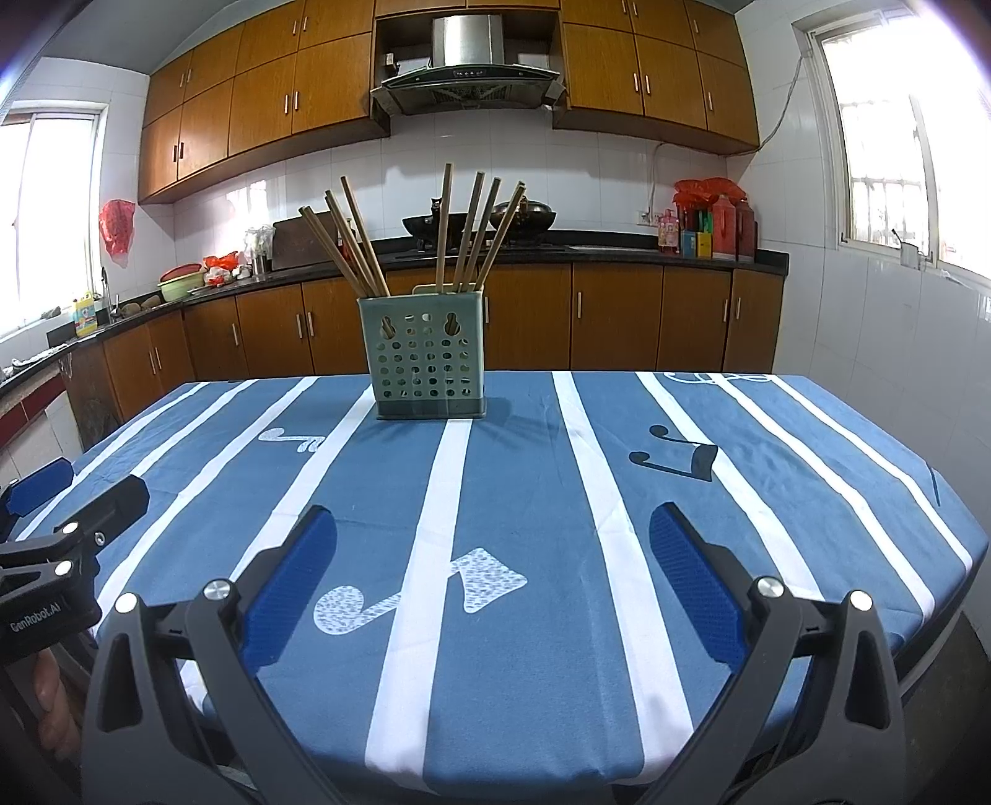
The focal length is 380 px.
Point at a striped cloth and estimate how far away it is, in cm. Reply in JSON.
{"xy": [493, 635], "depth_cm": 18.4}
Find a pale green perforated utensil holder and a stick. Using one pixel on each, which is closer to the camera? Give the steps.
Pale green perforated utensil holder: pixel (428, 370), depth: about 41.0 cm
Stick: pixel (379, 275), depth: about 35.7 cm
Comparison: 35.7 < 41.0
Answer: stick
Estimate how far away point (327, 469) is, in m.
0.338
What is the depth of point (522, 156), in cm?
172.3
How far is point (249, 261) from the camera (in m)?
1.769
